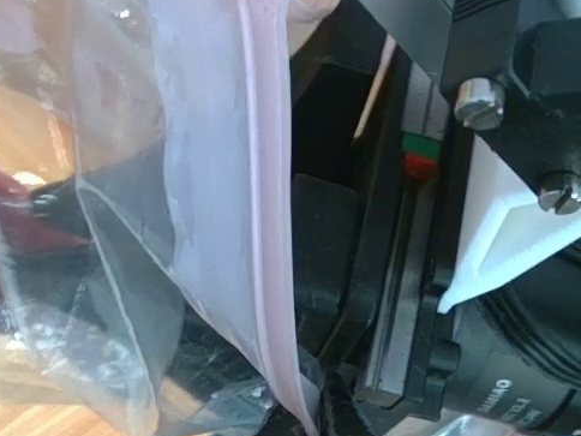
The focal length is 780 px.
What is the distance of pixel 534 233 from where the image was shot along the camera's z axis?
0.460 feet

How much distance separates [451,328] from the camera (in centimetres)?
15.7

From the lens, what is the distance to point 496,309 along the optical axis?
160 millimetres

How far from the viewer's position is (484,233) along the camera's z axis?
5.75 inches

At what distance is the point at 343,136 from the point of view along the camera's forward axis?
0.560 ft

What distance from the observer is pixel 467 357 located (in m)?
0.16

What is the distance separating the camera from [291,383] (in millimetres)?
122
